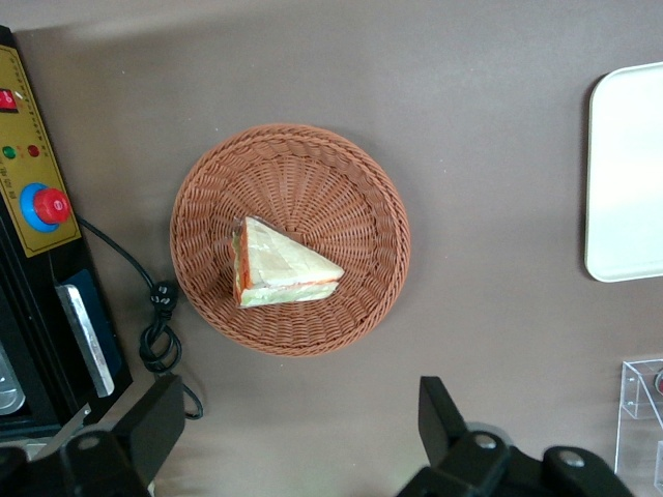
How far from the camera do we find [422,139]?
49.8 centimetres

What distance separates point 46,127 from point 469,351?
0.64 m

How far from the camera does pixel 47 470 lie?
0.332ft

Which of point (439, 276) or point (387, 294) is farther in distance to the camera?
point (439, 276)

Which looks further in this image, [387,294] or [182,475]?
[182,475]

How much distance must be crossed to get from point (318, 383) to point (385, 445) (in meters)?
0.15

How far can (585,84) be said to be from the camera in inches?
18.64

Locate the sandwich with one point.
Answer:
(284, 267)

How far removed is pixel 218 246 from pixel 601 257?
0.51 meters

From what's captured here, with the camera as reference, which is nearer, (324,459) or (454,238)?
(454,238)

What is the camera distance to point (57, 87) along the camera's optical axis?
0.49m

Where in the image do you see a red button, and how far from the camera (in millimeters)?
(48, 207), 439 millimeters

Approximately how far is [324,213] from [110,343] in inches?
13.21

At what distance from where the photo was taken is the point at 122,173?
52.2 centimetres

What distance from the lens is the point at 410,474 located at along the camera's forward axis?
2.120 feet

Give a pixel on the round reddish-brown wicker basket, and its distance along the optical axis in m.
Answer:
(311, 166), 0.500 m

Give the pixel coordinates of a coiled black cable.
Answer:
(161, 322)

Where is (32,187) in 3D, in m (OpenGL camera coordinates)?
(-0.334, 0.073, -0.442)

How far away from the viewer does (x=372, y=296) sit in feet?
1.72

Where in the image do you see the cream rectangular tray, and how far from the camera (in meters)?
(632, 176), 0.498 meters

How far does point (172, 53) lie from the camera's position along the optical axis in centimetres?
47.9

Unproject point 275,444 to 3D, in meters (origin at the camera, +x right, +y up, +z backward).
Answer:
(-0.095, -0.305, -0.638)
